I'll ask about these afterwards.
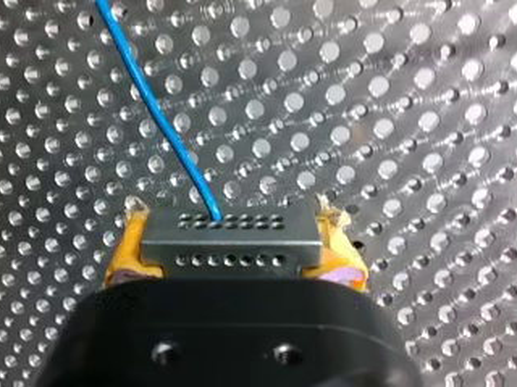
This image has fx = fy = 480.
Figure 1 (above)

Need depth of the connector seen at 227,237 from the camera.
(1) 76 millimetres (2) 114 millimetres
(2) 114 millimetres

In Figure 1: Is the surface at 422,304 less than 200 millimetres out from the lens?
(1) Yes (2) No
(2) No

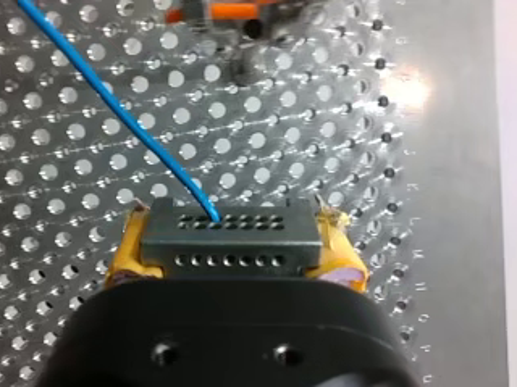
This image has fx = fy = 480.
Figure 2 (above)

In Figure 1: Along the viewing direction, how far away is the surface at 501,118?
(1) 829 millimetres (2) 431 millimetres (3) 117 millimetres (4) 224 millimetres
(4) 224 millimetres

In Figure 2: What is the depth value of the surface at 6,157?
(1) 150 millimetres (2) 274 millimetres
(2) 274 millimetres

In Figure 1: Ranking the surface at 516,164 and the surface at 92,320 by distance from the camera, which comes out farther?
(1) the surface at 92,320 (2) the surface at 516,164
(2) the surface at 516,164

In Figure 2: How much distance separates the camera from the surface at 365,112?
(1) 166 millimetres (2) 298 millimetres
(2) 298 millimetres

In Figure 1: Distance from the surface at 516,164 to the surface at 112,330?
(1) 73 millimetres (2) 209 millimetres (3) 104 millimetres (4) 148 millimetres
(2) 209 millimetres

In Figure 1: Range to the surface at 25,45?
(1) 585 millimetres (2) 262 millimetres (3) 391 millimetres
(2) 262 millimetres

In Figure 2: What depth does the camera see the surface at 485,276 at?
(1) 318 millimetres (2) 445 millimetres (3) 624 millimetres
(1) 318 millimetres

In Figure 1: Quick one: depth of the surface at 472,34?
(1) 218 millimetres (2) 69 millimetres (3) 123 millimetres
(1) 218 millimetres

